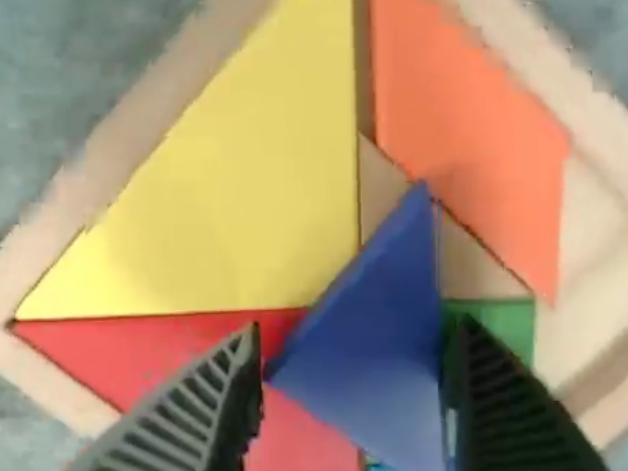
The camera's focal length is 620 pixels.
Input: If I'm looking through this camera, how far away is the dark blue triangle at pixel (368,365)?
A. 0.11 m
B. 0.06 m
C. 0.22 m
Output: A.
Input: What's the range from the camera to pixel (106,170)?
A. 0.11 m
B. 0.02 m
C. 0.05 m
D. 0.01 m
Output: A.
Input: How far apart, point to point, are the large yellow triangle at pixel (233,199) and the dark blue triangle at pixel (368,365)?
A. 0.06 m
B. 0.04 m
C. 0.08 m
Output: B.
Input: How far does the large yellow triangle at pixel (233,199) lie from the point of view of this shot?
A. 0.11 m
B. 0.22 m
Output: A.
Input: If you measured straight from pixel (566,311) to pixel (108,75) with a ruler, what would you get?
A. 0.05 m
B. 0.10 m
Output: B.
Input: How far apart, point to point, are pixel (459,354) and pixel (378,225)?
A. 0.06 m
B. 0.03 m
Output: B.
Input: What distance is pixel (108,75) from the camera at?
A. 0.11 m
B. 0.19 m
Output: A.
